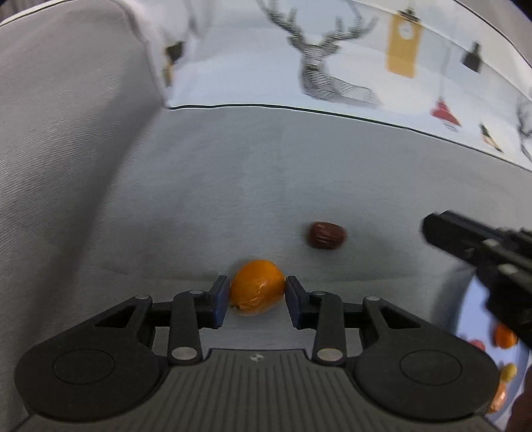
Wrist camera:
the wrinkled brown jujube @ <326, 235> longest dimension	34 mm
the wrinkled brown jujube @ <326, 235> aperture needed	23 mm
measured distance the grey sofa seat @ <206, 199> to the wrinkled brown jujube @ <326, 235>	110 mm
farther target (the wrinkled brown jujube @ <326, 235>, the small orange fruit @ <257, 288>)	The wrinkled brown jujube
